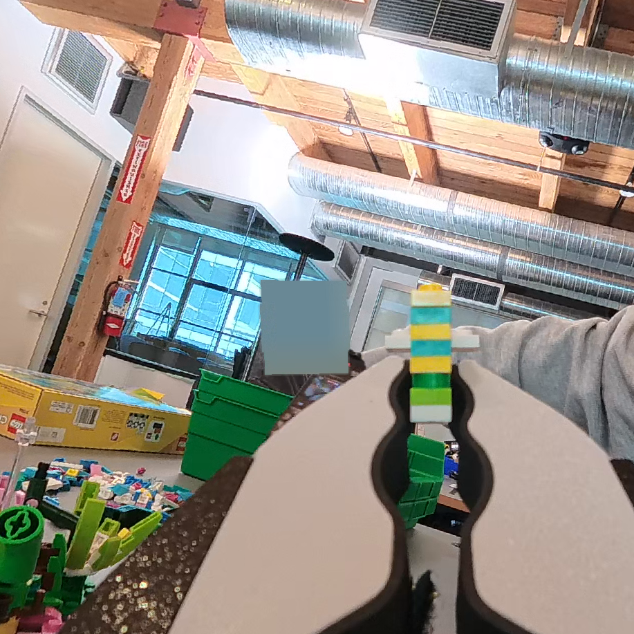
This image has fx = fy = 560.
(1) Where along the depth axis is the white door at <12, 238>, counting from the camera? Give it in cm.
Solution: Its depth is about 508.8 cm.
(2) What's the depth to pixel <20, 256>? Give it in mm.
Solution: About 5162 mm.
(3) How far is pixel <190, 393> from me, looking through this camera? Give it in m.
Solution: Its depth is about 5.026 m.
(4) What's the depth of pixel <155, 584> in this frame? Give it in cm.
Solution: Depth: 7.4 cm.
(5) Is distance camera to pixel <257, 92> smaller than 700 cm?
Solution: Yes.
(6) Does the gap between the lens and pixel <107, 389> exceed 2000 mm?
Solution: No.
